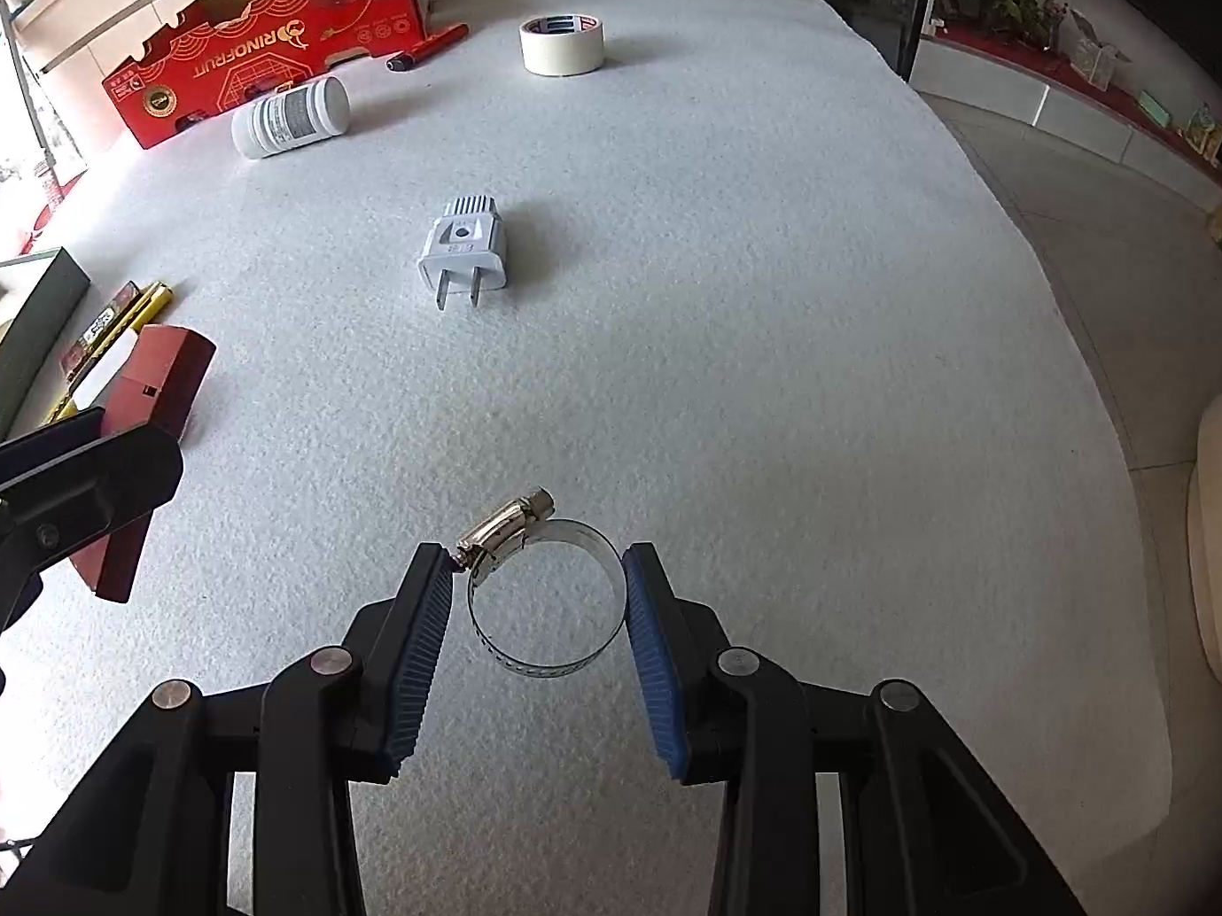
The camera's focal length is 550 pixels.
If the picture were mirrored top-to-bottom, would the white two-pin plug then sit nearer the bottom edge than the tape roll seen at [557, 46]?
no
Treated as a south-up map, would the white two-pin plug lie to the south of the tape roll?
no
